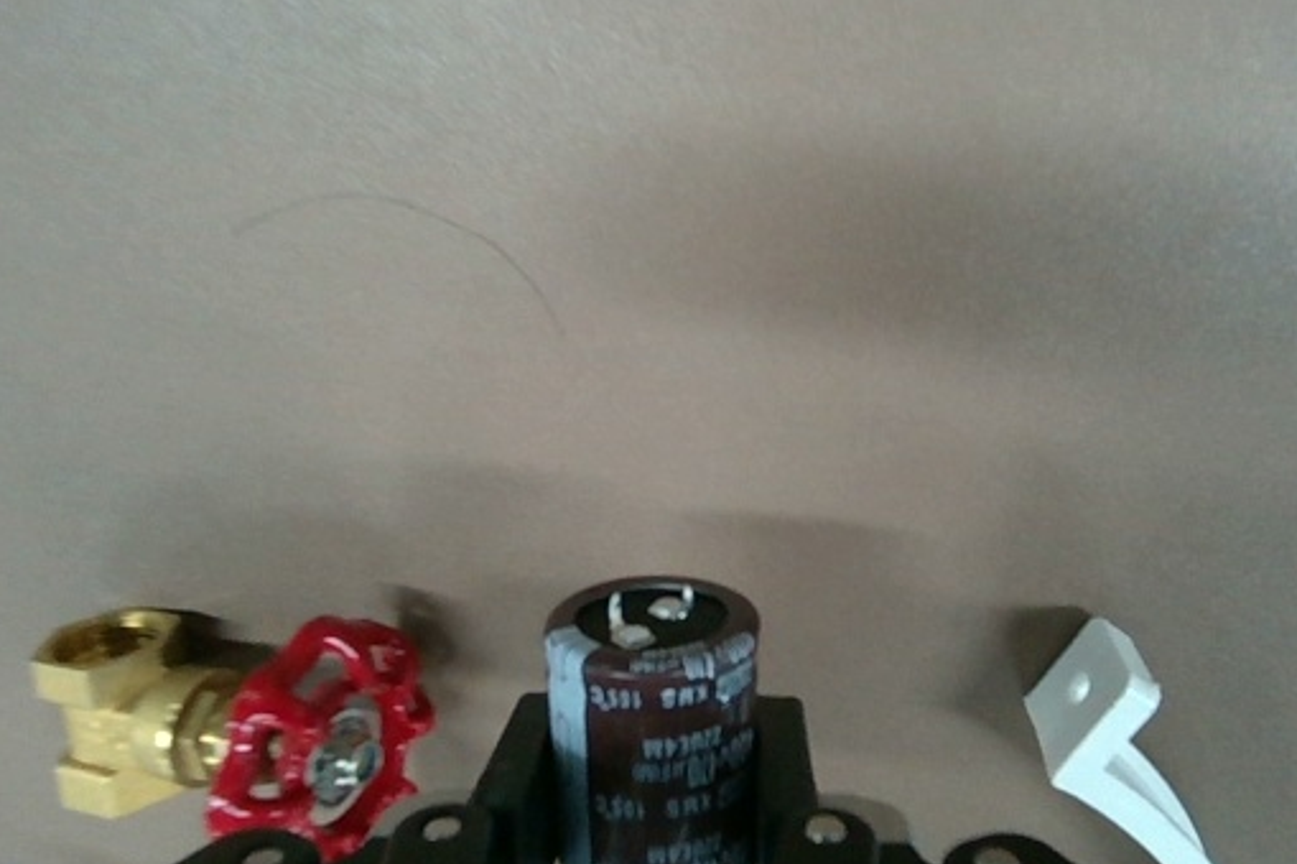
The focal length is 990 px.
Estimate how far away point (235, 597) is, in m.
0.21
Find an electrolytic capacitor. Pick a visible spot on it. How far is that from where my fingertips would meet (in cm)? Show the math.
Where the fingertips would meet: pixel (657, 787), depth ≈ 16.4 cm
Electrolytic capacitor: pixel (651, 768), depth ≈ 12.8 cm
Ahead = object depth − fingertip depth = 12.8 − 16.4 = -3.6 cm
Right of the fingertips ≈ 0.2 cm
Down from the fingertips ≈ -1.6 cm
Straight-line distance = √(ahead² + right² + down²) = √((-3.6)² + 0.2² + (-1.6)²) = 3.9 cm
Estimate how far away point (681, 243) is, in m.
0.18
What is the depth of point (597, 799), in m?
0.13
